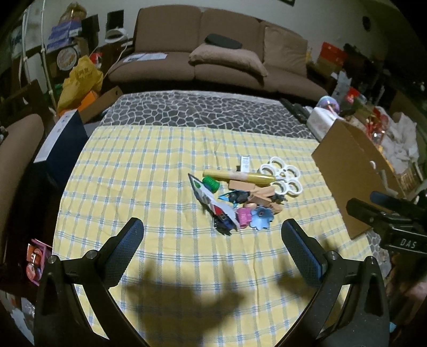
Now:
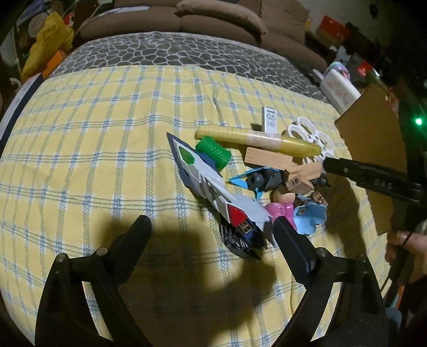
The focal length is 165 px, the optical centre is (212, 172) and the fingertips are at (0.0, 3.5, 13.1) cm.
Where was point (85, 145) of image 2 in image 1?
[143, 177]
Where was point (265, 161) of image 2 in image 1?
[238, 187]
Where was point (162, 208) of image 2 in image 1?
[185, 208]
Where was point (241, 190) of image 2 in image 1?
[225, 201]
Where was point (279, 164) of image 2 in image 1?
[247, 188]
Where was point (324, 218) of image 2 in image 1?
[273, 217]
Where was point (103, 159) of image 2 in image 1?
[155, 185]
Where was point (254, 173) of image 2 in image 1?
[231, 193]
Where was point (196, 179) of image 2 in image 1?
[201, 195]
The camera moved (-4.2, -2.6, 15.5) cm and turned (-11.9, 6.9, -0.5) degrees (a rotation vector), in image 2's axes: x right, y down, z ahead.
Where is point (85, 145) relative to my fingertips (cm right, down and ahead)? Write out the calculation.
Same point in image 1: (143, 177)
Lens distortion: too large to triangulate
Depth ≈ 13.6 cm
Right of the camera ≈ -13.4 cm
Down from the camera ≈ -2.8 cm
Offset = (right, down, depth) − fingertips = (-13.4, -2.8, 13.6) − (0.0, 3.5, 13.1) = (-13.4, -6.3, 0.5) cm
Between the fingers? no
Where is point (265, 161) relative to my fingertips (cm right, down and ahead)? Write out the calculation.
Same point in image 1: (238, 187)
Lens distortion: small
Corrected for the turn = (238, 187) rotated by (11.9, -6.9, 0.5) degrees = (218, 153)
Parallax in x = 218 − 265 = -47 px
Pixels from centre = 218 − 212 = 6 px
Depth = (focal length × move right − pixels from centre × move ahead) / parallax = (165 × (-4.2) − 6 × 15.5) / (-47) = (-693 − 93) / (-47) = -786 / (-47) = 16.7 cm
Right of the camera ≈ 5.6 cm
Down from the camera ≈ -1.1 cm
Offset = (right, down, depth) − fingertips = (5.6, -1.1, 16.7) − (0.0, 3.5, 13.1) = (5.6, -4.6, 3.6) cm
Between the fingers? no
